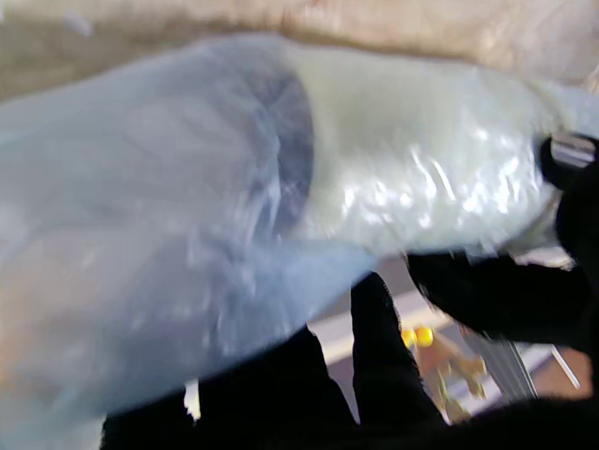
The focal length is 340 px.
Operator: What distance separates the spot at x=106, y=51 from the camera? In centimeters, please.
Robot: 10.2cm, roughly.
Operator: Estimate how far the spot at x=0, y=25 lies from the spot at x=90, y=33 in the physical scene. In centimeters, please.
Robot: Roughly 2.0cm in a straight line.
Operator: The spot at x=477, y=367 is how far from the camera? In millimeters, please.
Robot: The depth is 623mm.
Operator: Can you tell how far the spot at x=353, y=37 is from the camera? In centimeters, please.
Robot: The spot at x=353, y=37 sits about 13.0cm away.
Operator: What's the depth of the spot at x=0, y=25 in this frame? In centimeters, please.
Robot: Roughly 8.6cm.
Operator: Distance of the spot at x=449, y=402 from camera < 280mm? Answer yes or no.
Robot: no
